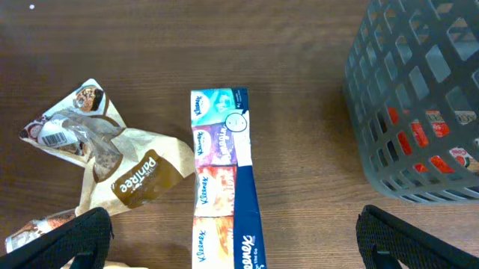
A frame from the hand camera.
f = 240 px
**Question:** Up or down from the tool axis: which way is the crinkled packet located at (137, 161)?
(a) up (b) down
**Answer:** (b)

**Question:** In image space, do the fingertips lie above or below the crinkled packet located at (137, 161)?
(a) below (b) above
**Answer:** (a)

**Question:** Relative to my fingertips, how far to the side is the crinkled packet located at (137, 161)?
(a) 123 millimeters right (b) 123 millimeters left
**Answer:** (b)

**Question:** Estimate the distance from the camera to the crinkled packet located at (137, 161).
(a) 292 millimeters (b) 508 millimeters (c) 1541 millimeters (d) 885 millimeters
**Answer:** (a)

